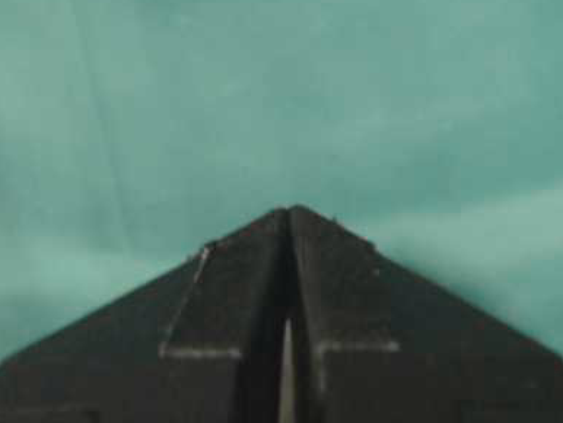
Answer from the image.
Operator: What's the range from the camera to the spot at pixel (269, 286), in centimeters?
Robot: It's roughly 11.9 centimeters from the lens.
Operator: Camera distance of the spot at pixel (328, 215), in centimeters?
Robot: Roughly 42.9 centimeters from the viewpoint.
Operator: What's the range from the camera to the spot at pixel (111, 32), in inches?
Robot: Around 16.4 inches.
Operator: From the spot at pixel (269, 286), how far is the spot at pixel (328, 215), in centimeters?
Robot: 31.1 centimeters
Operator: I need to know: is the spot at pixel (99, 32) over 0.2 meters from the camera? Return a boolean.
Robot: True
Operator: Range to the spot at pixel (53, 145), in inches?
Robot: Around 16.9 inches.
